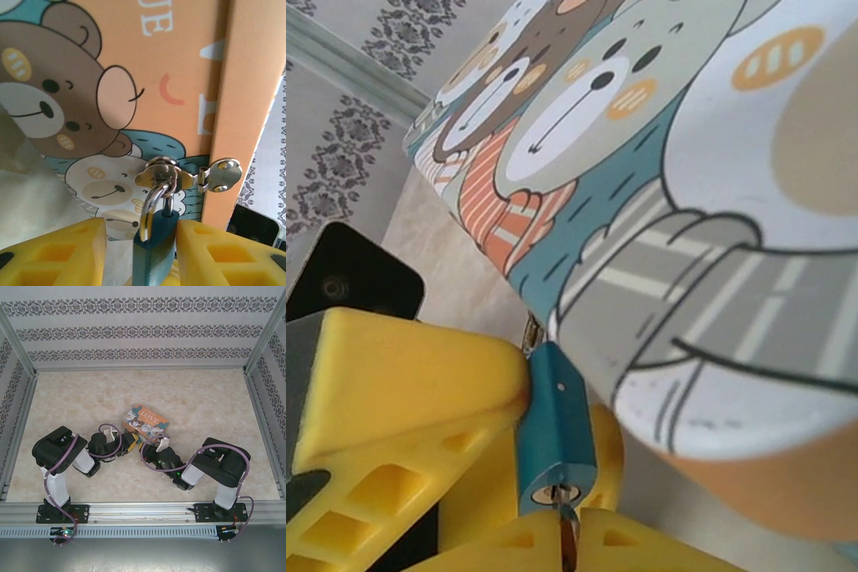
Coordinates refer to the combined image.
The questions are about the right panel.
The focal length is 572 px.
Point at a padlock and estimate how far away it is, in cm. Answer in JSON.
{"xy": [556, 423], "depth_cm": 9.7}
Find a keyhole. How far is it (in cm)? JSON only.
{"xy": [556, 491], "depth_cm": 9.9}
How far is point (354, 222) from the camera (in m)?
0.722
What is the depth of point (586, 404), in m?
0.101
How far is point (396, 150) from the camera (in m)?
0.773
